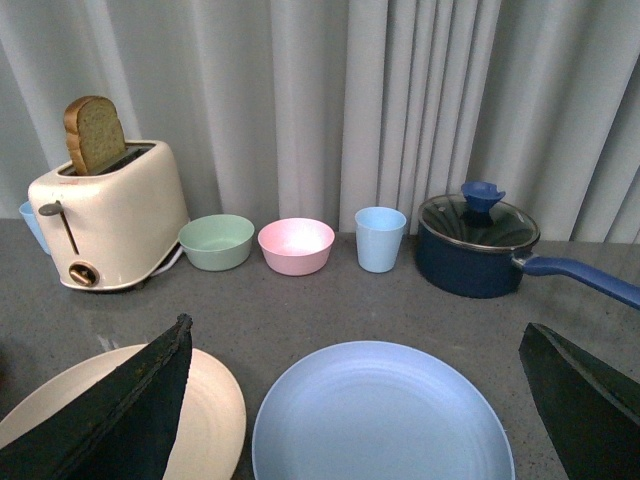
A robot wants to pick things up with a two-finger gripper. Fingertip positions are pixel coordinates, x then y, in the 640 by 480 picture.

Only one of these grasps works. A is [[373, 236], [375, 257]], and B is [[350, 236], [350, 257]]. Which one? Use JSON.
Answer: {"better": "A", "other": "slips"}

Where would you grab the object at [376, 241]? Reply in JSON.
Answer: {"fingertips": [[350, 241], [407, 248]]}

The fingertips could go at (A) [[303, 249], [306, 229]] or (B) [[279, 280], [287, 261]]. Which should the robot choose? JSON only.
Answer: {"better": "B", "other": "blocked"}

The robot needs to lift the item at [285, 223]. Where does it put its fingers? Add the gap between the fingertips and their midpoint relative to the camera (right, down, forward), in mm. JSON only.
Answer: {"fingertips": [[305, 250], [343, 248]], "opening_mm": 60, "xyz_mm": [6, 7, 623]}

